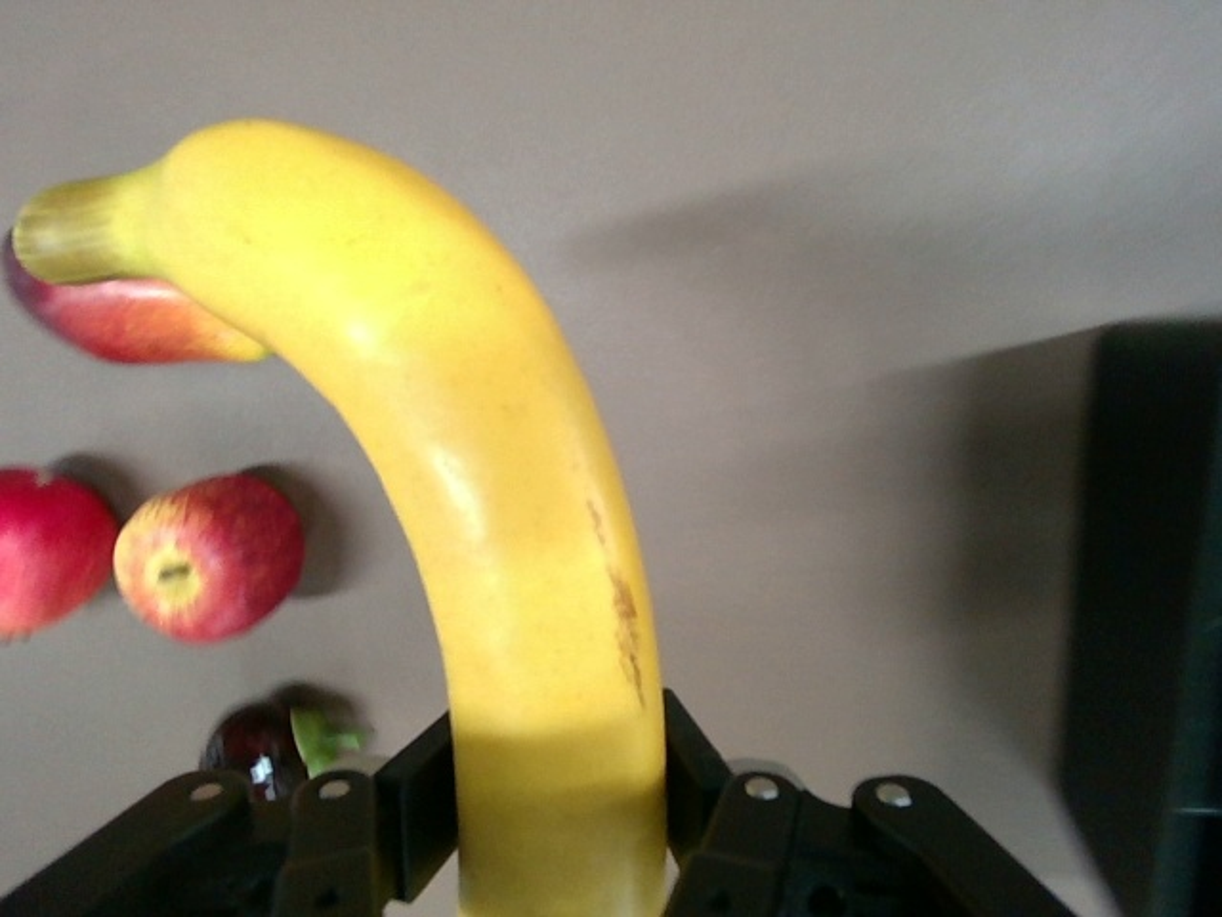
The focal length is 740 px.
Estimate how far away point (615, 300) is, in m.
0.32
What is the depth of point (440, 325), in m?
0.11
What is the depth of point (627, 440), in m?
0.33
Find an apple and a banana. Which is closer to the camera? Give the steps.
Apple: pixel (210, 553), depth ≈ 30.9 cm
Banana: pixel (316, 243), depth ≈ 10.7 cm
Compare the depths: 10.7 < 30.9
Closer to the camera: banana
